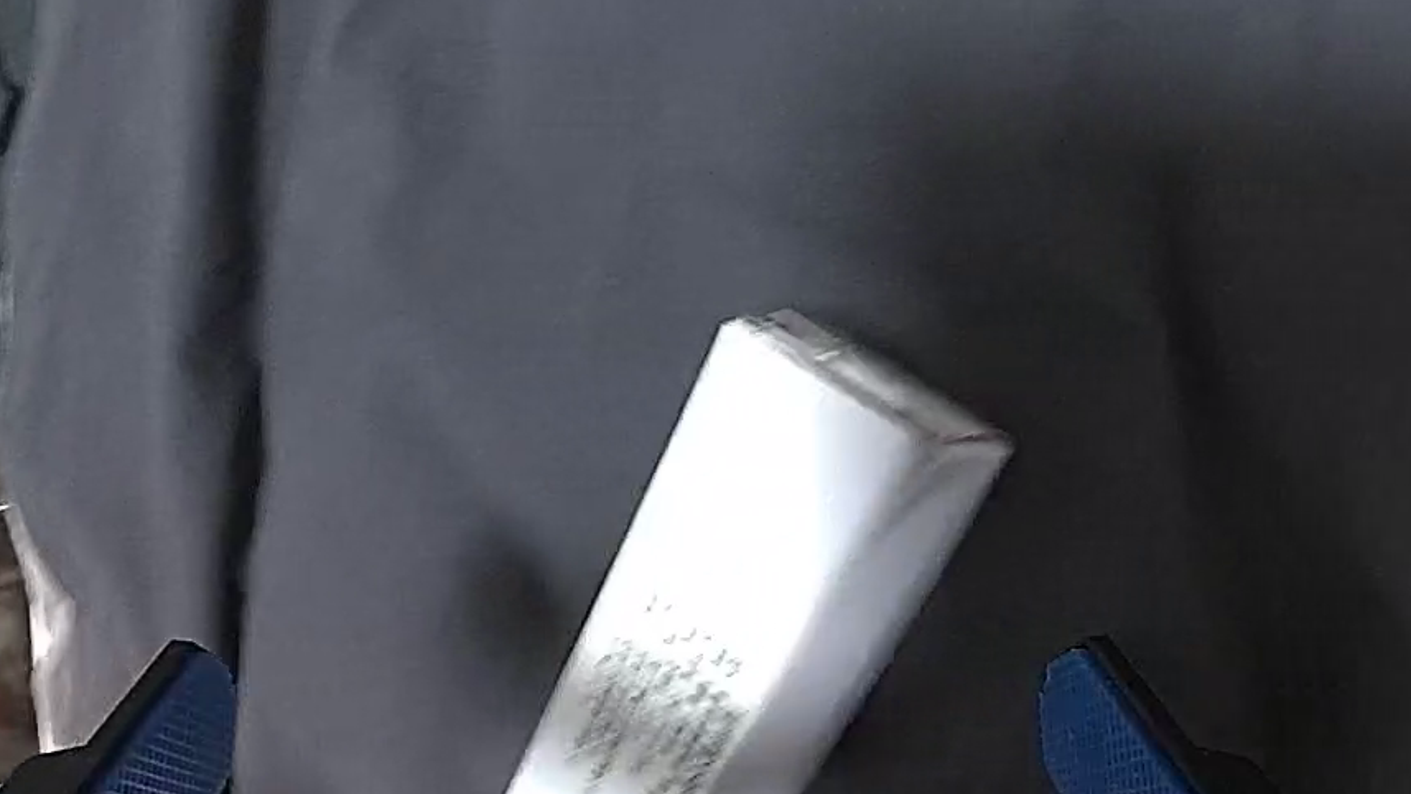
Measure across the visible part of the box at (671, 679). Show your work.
True size: about 3.4 cm
Edge pixels: (581, 629), (820, 763)
Size in the image = sqrt((820 - 581)^2 + (763 - 629)^2) = 274 px
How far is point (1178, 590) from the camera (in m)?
0.095
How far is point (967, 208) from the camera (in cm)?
10.9
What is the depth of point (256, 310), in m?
0.192
